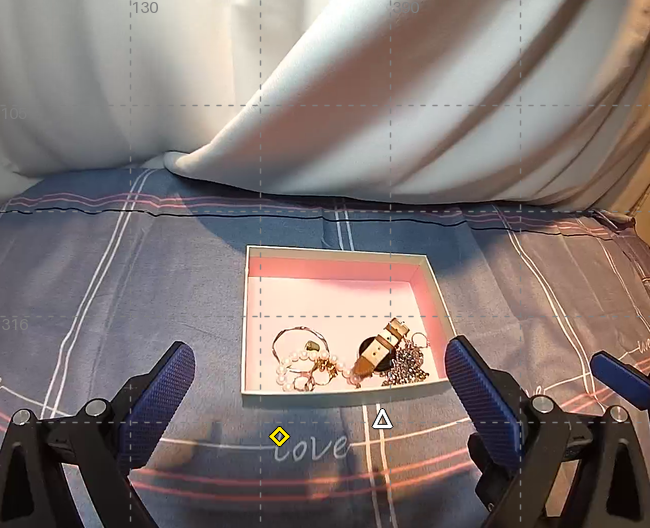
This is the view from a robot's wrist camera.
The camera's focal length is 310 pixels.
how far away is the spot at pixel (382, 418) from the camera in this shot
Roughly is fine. 10 inches
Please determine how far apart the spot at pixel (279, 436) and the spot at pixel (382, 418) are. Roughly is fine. 4 inches
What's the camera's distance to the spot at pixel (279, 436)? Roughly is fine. 9 inches
